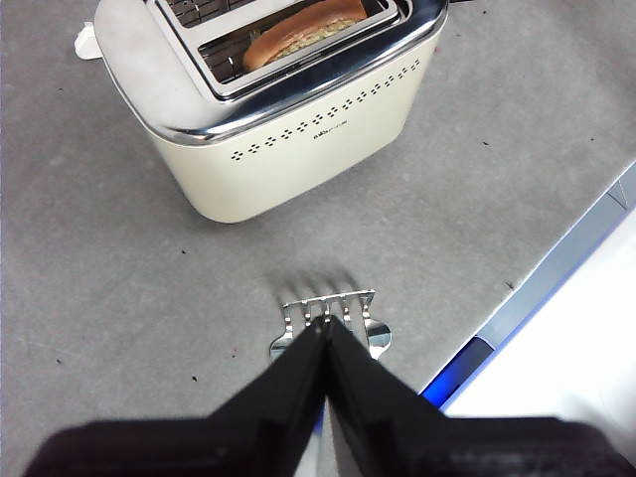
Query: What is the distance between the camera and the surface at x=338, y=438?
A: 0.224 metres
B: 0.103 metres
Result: B
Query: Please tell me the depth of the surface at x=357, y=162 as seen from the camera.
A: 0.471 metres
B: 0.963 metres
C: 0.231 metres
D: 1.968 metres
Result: A
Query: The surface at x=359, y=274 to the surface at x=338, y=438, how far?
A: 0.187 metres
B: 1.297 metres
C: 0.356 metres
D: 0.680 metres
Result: C
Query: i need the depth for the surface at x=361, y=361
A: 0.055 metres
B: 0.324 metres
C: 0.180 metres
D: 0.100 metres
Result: D
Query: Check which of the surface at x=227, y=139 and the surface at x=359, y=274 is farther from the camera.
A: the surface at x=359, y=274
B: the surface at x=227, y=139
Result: A
